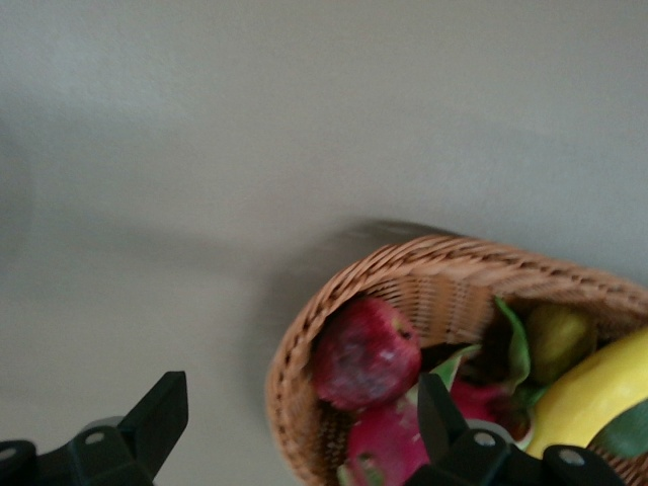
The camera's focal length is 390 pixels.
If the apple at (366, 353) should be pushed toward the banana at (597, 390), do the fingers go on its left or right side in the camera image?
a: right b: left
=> b
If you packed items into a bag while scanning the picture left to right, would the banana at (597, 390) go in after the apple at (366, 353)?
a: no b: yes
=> b
